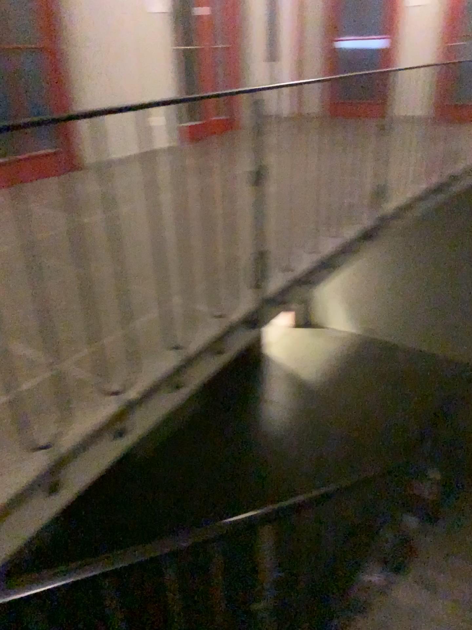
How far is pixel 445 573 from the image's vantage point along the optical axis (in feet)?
10.5

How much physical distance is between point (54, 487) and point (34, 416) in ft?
0.75

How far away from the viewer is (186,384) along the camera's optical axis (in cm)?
183

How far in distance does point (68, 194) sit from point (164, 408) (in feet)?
10.8

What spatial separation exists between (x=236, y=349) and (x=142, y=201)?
2.39 meters

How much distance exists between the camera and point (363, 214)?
3.68m

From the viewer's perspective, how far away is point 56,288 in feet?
8.58

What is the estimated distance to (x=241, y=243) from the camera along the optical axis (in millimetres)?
3141

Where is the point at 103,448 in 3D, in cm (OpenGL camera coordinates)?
(-40, -43, -159)

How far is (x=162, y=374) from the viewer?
1.88 meters

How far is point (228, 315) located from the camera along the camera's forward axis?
2.33 metres

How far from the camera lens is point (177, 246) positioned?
311 centimetres

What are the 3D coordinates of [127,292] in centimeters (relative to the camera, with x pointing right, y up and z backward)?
(-52, 7, -253)

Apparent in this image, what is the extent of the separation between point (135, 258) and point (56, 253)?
1.71 ft

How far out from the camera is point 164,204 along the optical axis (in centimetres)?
398

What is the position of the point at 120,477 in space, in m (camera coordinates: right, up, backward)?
(-0.37, -0.55, -1.69)

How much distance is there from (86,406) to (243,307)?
88 centimetres
